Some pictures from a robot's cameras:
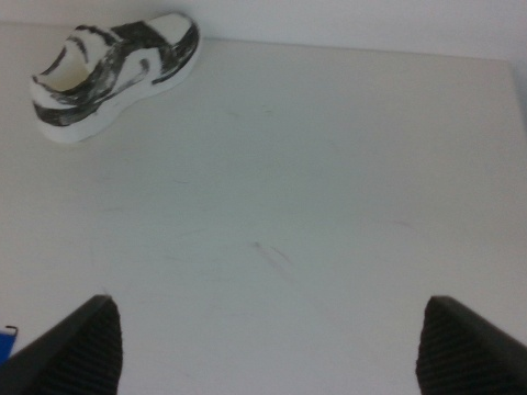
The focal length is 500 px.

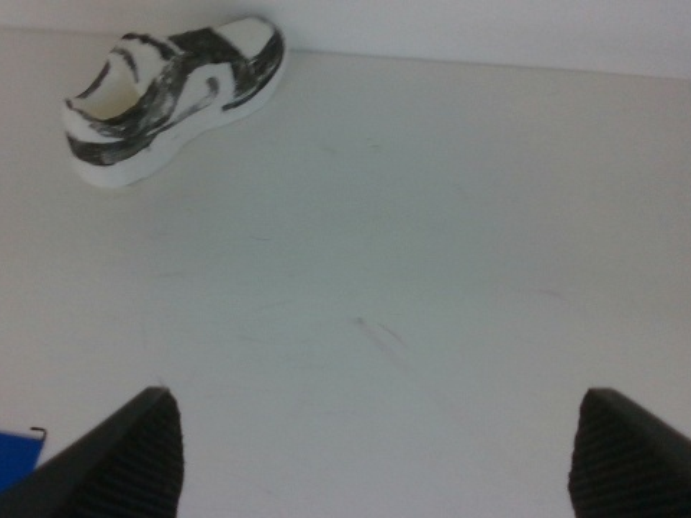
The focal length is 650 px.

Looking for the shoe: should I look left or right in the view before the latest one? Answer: left
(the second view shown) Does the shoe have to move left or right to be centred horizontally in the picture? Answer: right
